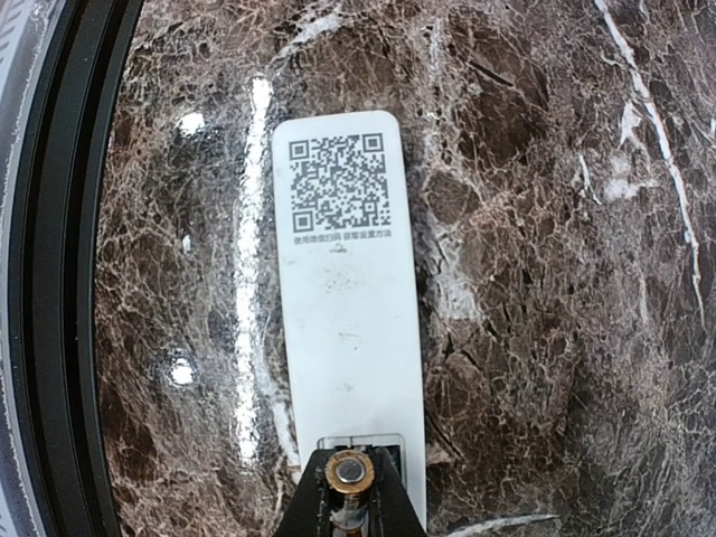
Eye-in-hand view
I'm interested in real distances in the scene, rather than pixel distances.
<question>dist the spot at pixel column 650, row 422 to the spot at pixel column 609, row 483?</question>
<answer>0.029m.</answer>
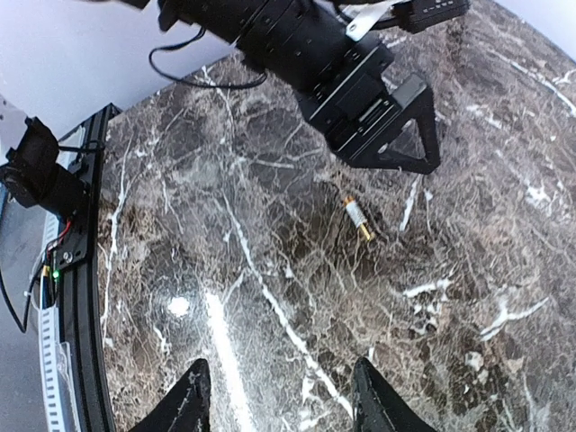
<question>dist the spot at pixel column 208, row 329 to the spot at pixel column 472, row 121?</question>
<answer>0.328m.</answer>
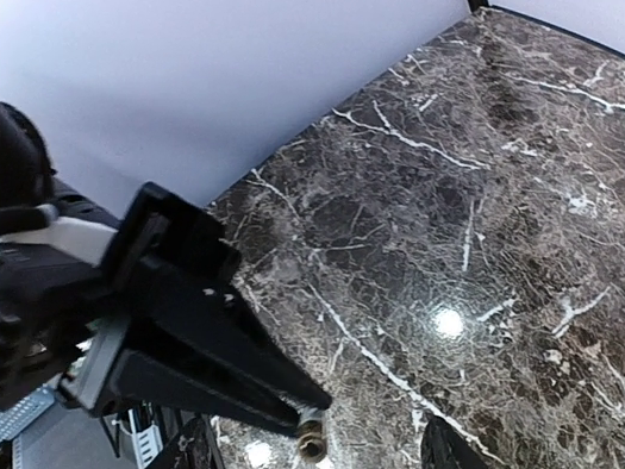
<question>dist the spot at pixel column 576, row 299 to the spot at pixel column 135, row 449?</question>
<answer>0.528m.</answer>
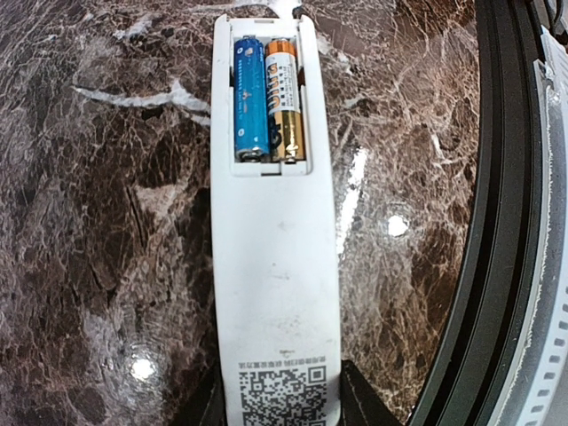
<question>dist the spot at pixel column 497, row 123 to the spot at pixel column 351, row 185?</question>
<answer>0.101m.</answer>
